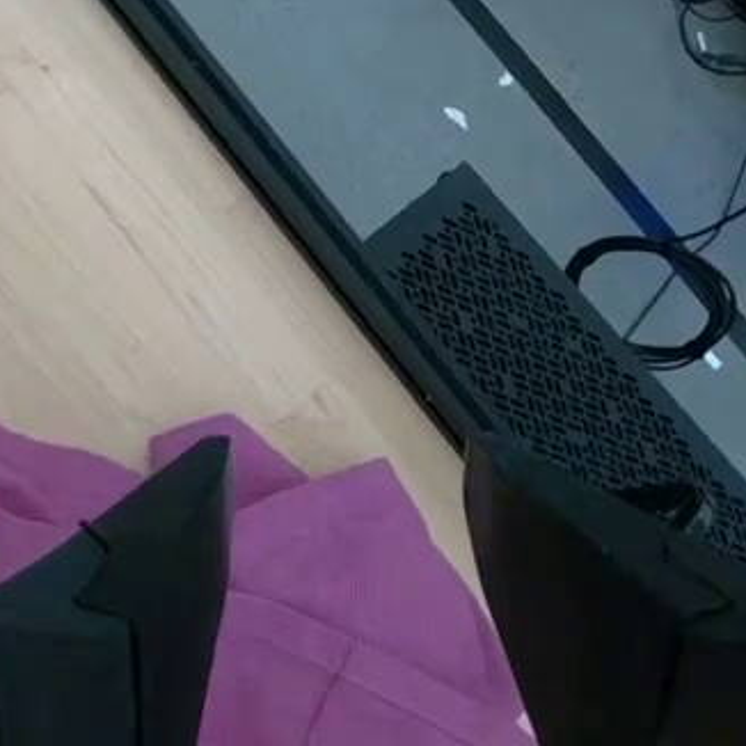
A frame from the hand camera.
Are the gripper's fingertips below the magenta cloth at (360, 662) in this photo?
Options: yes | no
no
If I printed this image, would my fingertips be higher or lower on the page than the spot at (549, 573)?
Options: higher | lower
higher
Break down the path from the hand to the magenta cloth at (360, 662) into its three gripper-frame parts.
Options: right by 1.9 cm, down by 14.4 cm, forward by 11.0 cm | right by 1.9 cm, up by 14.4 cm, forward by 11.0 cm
right by 1.9 cm, down by 14.4 cm, forward by 11.0 cm
